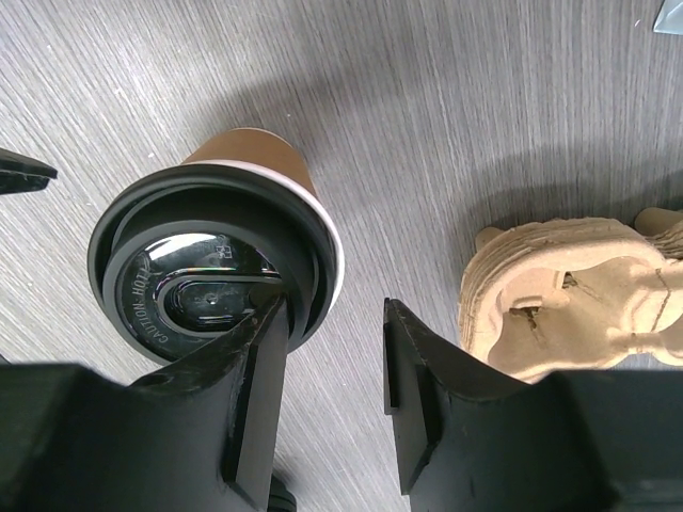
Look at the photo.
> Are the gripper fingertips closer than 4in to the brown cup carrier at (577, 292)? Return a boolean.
false
